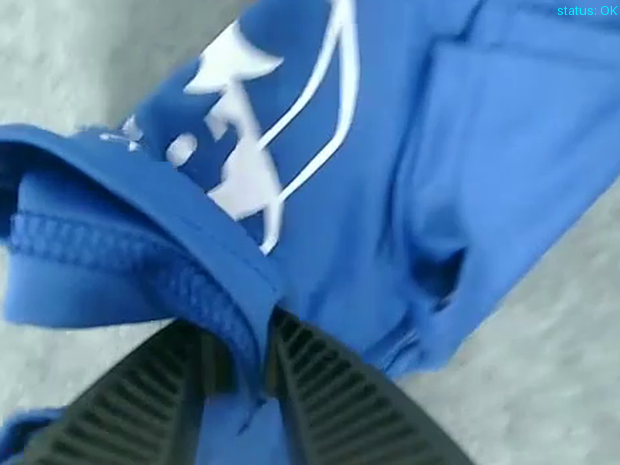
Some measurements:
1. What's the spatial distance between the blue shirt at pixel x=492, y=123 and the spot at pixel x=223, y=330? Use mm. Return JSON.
{"value_mm": 139}
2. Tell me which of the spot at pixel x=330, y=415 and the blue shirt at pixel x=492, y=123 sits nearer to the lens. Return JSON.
{"value": "spot at pixel x=330, y=415"}
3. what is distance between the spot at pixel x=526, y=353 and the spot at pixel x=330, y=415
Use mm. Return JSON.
{"value_mm": 169}
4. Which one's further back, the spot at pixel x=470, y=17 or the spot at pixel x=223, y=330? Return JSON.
{"value": "spot at pixel x=470, y=17"}
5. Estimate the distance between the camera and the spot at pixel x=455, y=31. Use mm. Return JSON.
{"value_mm": 216}
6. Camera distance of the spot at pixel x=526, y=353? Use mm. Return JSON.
{"value_mm": 243}
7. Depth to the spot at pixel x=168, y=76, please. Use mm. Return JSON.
{"value_mm": 231}
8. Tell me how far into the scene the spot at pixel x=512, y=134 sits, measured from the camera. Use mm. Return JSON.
{"value_mm": 216}
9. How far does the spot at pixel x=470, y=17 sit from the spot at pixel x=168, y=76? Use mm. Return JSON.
{"value_mm": 115}
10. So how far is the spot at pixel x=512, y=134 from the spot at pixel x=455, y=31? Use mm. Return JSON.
{"value_mm": 42}
